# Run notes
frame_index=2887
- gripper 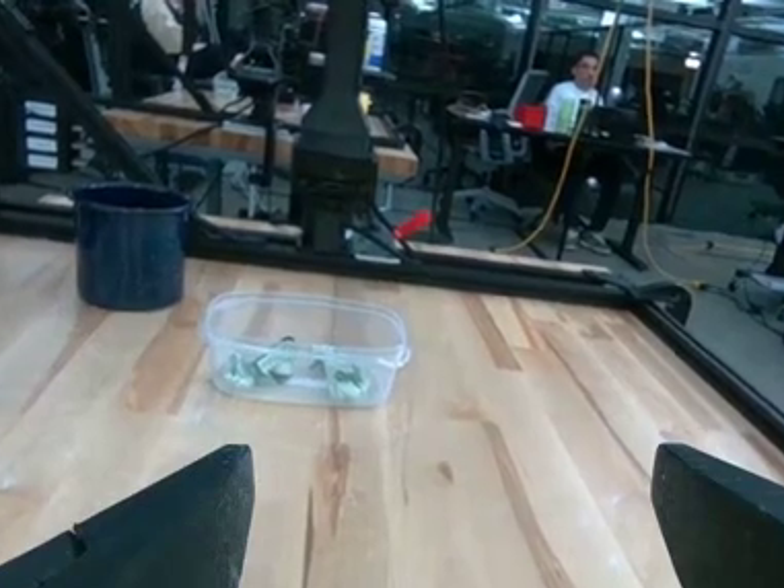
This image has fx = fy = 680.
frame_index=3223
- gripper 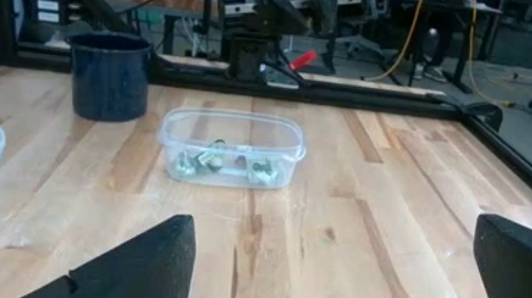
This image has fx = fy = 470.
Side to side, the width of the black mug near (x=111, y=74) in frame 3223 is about 8.4 cm.
